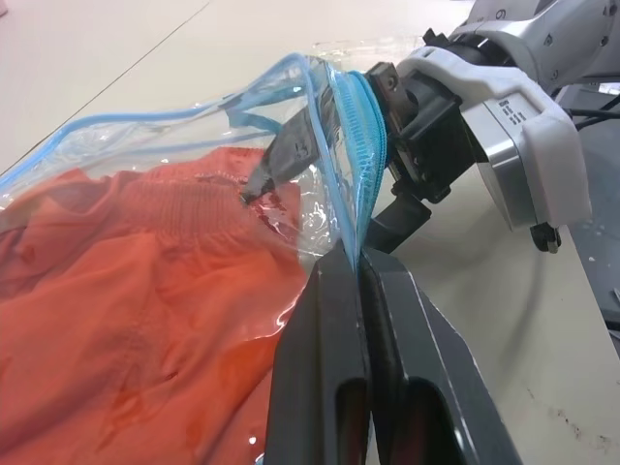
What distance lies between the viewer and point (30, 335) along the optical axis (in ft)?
0.589

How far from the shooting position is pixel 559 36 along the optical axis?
0.554 ft

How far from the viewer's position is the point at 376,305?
7.0 cm

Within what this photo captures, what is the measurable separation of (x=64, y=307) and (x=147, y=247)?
0.155ft

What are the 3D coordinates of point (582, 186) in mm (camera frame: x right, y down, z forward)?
(91, -16, 126)

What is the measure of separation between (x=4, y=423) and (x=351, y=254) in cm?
18.1

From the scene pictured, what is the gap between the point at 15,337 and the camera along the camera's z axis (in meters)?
0.180

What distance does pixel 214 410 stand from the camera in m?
0.151

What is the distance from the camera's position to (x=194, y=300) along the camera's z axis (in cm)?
18.0

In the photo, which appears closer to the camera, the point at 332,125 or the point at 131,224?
the point at 332,125

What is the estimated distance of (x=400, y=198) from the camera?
0.197 meters

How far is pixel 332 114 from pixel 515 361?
0.180 metres

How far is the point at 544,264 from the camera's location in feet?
0.839

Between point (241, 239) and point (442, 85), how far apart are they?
4.57 inches

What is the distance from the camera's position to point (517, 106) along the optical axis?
128mm

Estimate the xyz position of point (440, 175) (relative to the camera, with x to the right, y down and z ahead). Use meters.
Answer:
(0.059, -0.026, 0.171)

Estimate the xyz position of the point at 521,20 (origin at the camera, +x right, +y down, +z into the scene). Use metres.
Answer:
(0.095, -0.095, 0.168)

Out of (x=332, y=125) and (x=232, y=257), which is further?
(x=232, y=257)

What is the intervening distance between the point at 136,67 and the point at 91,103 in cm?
7.9

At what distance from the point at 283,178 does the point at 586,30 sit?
0.153m
